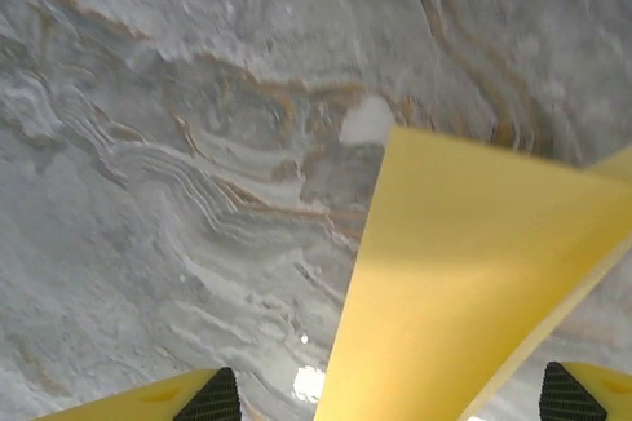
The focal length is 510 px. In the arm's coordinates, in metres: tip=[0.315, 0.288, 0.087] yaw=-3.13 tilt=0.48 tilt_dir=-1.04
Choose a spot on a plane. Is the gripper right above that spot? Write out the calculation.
Plane: at (460, 277)
Spot straight below the gripper: (440, 306)
Offset right in the picture ≈ 0.006 m
Offset up in the picture ≈ 0.009 m
Picture right, in the arm's axes = (cos(yaw), sin(yaw)) = (cos(-3.13), sin(-3.13)) = (-1.000, -0.012)
Picture up, in the arm's axes = (-sin(yaw), cos(yaw)) = (0.012, -1.000)
Move = offset right × picture right + offset up × picture up = 0.006 × (-1.000, -0.012) + 0.009 × (0.012, -1.000) = (-0.006, -0.009) m
Target = tip + move = (0.315, 0.288) + (-0.006, -0.009) = (0.309, 0.279) m
Length of the move = √((-0.006)² + (-0.009)²) = 0.011 m
Lined up (within 0.02 m)? 0.011 < 0.02, so yes
